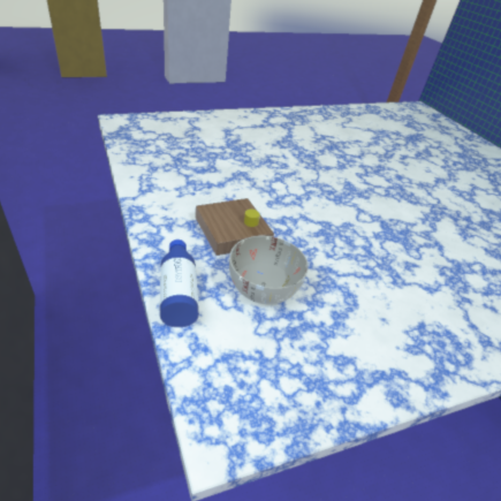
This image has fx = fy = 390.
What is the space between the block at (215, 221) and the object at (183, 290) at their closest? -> approximately 5.3 cm
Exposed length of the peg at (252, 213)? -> approximately 2.0 cm
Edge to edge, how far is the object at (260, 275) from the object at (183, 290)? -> approximately 5.3 cm
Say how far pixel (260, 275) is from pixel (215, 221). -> approximately 14.2 cm
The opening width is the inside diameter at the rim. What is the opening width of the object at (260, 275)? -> approximately 12.2 cm
